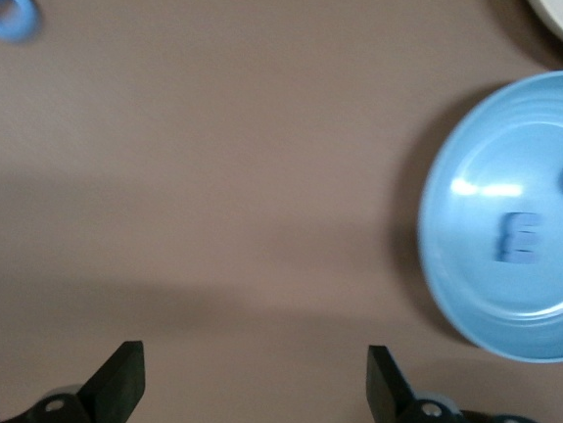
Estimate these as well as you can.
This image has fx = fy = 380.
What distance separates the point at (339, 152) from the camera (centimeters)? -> 25.5
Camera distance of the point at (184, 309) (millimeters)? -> 250
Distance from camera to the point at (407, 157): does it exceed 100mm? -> Yes
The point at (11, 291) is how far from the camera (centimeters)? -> 23.4
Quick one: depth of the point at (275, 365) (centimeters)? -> 26.5
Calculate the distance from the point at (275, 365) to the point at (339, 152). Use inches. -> 6.1
